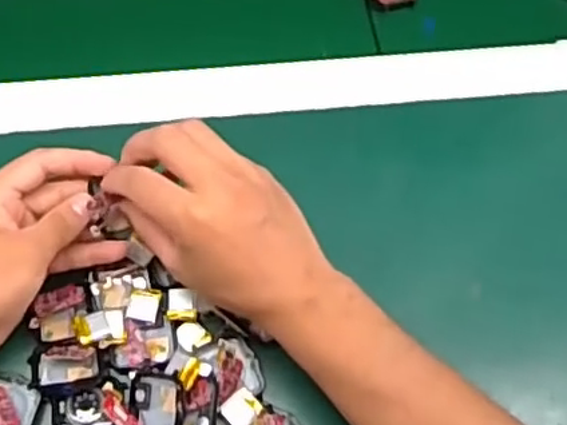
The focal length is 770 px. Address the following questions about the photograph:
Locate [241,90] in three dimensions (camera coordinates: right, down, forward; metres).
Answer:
(-0.032, -0.090, 0.572)

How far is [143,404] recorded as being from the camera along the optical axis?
1.479ft

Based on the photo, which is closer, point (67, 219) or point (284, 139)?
point (67, 219)

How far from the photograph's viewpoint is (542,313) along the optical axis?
20.10 inches

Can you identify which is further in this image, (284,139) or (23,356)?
(284,139)

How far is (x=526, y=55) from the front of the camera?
0.588 m

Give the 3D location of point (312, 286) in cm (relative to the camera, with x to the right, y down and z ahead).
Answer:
(1.5, 4.0, 42.1)

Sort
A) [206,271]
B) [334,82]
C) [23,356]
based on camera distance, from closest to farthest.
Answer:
[206,271] → [23,356] → [334,82]

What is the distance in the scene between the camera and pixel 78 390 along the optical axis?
0.445 meters

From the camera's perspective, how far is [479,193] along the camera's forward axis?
537 millimetres

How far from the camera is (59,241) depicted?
43.4cm

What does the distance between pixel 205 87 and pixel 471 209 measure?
0.207m

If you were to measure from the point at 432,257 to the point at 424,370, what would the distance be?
0.128 m

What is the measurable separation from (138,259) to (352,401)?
15.5cm

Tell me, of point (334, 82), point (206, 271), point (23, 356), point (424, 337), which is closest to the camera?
point (206, 271)

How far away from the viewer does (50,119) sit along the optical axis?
54.0cm

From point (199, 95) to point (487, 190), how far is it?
0.210 metres

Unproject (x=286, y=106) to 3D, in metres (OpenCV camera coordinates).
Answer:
(0.001, -0.076, 0.561)

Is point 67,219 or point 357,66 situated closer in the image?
point 67,219

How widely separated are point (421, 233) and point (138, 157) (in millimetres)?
210

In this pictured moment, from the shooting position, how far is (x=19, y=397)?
448 mm

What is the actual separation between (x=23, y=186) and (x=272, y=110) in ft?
0.651

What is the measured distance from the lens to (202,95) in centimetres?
56.7
